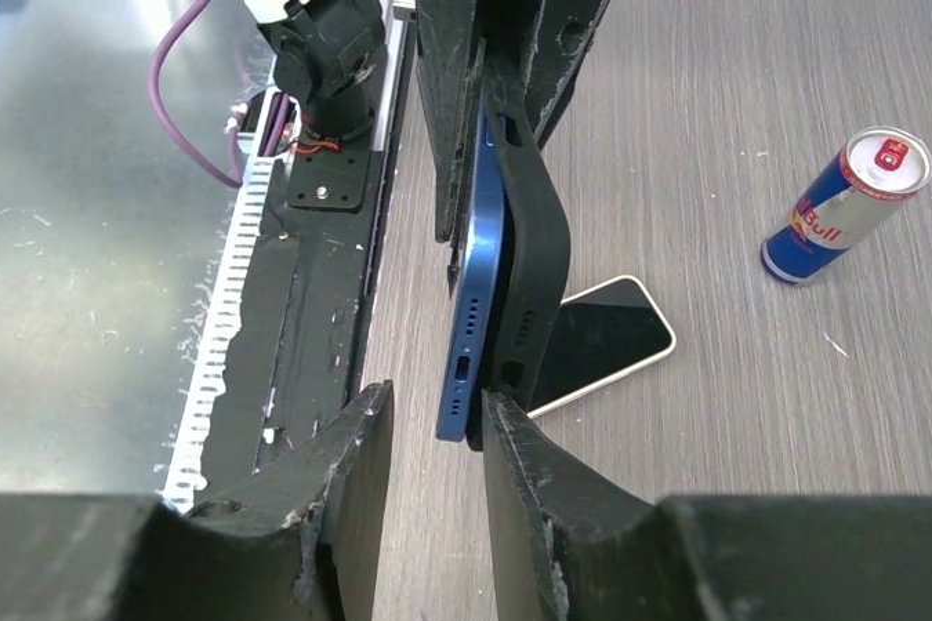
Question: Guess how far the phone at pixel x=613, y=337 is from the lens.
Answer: 47.3 centimeters from the camera.

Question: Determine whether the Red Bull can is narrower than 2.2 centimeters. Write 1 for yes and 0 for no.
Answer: 0

